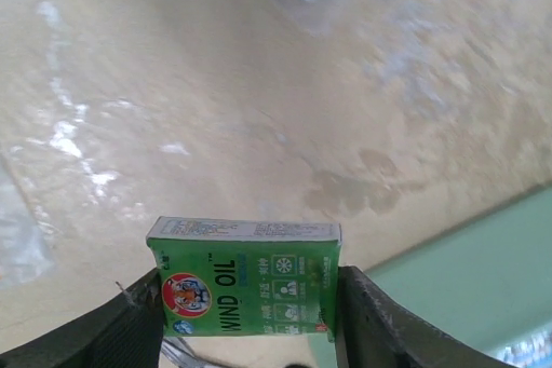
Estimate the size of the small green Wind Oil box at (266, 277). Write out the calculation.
Real size ≈ 4.9 cm
Edges: (162, 277), (336, 277)
Size in the image = 336 − 162 = 174 px
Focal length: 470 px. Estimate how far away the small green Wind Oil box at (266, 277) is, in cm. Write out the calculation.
Distance from the camera = focal length × real size ÷ size in the image = 470 × 4.9 ÷ 174 = 13.2 cm
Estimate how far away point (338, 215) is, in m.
0.27
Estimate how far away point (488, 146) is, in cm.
26.7
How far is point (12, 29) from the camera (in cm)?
17.7
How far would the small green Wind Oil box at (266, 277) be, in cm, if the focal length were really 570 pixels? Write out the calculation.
Distance from the camera = focal length × real size ÷ size in the image = 570 × 4.9 ÷ 174 = 16.1 cm
